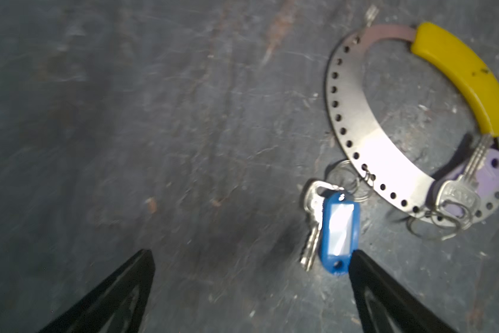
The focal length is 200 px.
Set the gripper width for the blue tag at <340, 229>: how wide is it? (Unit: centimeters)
2.2 cm
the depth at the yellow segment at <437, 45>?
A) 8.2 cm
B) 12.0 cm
B
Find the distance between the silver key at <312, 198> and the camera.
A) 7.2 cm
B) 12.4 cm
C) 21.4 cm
B
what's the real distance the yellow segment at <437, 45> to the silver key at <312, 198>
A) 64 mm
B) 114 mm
B
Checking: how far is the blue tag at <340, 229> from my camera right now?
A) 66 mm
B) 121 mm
B
